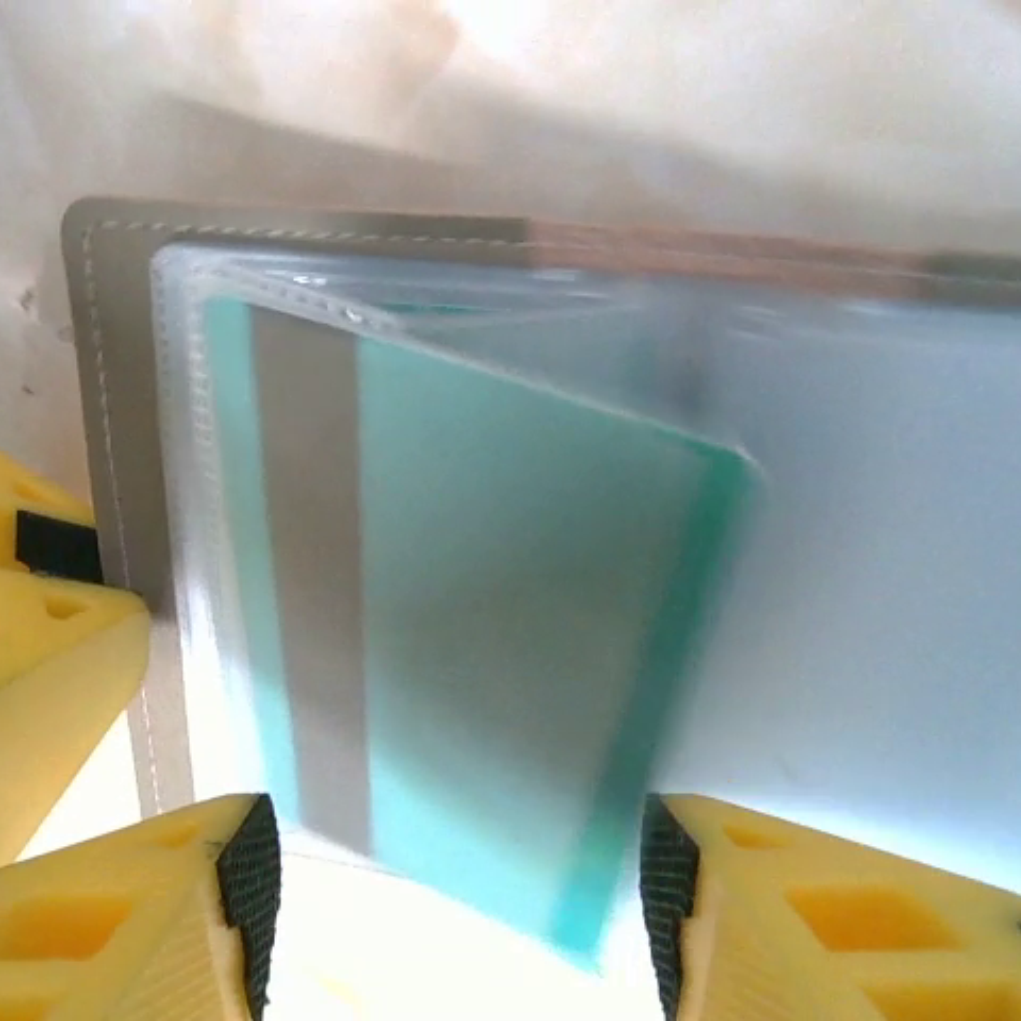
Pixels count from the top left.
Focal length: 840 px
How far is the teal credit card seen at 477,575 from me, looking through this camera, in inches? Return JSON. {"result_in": 4.3}
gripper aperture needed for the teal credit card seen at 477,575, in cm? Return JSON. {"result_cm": 6.5}
